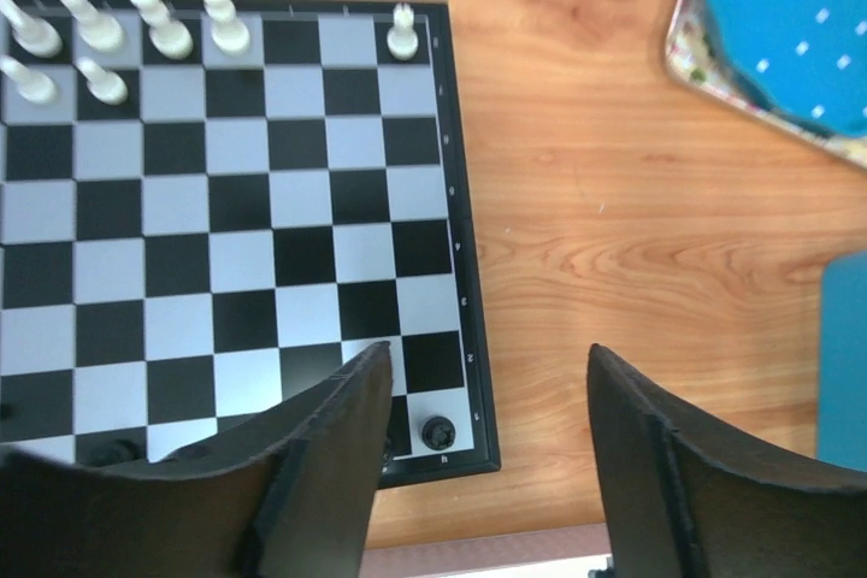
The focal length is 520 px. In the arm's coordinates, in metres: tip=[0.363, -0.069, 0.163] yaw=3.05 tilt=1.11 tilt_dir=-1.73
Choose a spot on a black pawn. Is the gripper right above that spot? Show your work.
Black pawn: pixel (440, 430)
Going straight down, the gripper lands at: (449, 379)
Gap right in the picture ≈ -0.005 m
Gap up in the picture ≈ -0.028 m
Picture right, in the arm's axes = (cos(yaw), sin(yaw)) = (cos(3.05), sin(3.05)) = (-0.996, 0.091)
Picture up, in the arm's axes = (-sin(yaw), cos(yaw)) = (-0.091, -0.996)
Move = gap right * picture right + gap up * picture up = -0.005 * (-0.996, 0.091) + (-0.028) * (-0.091, -0.996) = (0.008, 0.027) m
Goal = tip + move = (0.363, -0.069) + (0.008, 0.027) = (0.371, -0.042) m
Length of the move = sqrt(0.008^2 + 0.027^2) = 0.028 m
Lined up (within 0.02 m)? 0.028 >= 0.02, so no
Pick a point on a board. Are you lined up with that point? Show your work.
Board: pixel (223, 222)
Going straight down, the gripper lands at: (449, 379)
Gap right in the picture ≈ -0.124 m
Gap up in the picture ≈ 0.078 m
Picture right, in the arm's axes = (cos(yaw), sin(yaw)) = (cos(3.05), sin(3.05)) = (-0.996, 0.091)
Picture up, in the arm's axes = (-sin(yaw), cos(yaw)) = (-0.091, -0.996)
Move = gap right * picture right + gap up * picture up = -0.124 * (-0.996, 0.091) + 0.078 * (-0.091, -0.996) = (0.116, -0.089) m
Goal = tip + move = (0.363, -0.069) + (0.116, -0.089) = (0.479, -0.158) m
Length of the move = sqrt(0.116^2 + (-0.089)^2) = 0.146 m
Lined up (within 0.02 m)? 0.146 >= 0.02, so no
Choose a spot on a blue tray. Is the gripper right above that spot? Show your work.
Blue tray: pixel (839, 63)
Going straight down, the gripper lands at: (449, 379)
Gap right in the picture ≈ 0.275 m
Gap up in the picture ≈ 0.232 m
Picture right, in the arm's axes = (cos(yaw), sin(yaw)) = (cos(3.05), sin(3.05)) = (-0.996, 0.091)
Picture up, in the arm's axes = (-sin(yaw), cos(yaw)) = (-0.091, -0.996)
Move = gap right * picture right + gap up * picture up = 0.275 * (-0.996, 0.091) + 0.232 * (-0.091, -0.996) = (-0.295, -0.206) m
Goal = tip + move = (0.363, -0.069) + (-0.295, -0.206) = (0.068, -0.275) m
Length of the move = sqrt((-0.295)^2 + (-0.206)^2) = 0.360 m
Lined up (within 0.02 m)? 0.360 >= 0.02, so no
